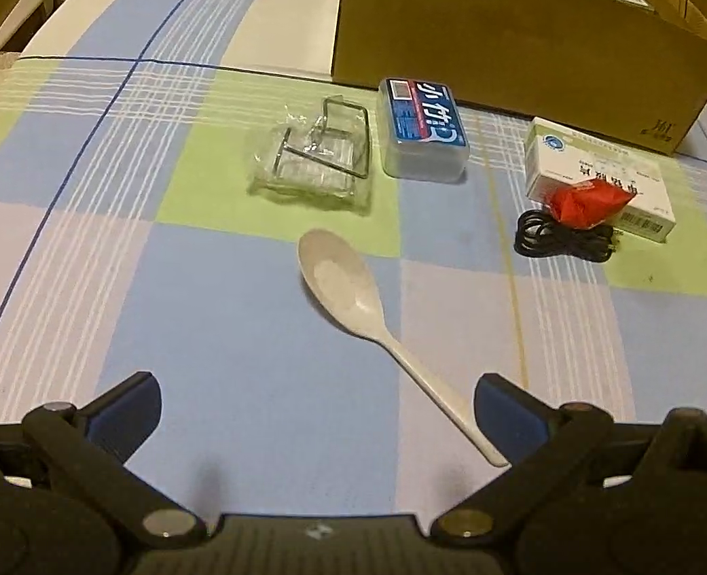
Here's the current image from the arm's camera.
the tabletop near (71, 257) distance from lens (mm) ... 261
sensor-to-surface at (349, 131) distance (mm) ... 312
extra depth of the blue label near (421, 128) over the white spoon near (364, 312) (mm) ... 52
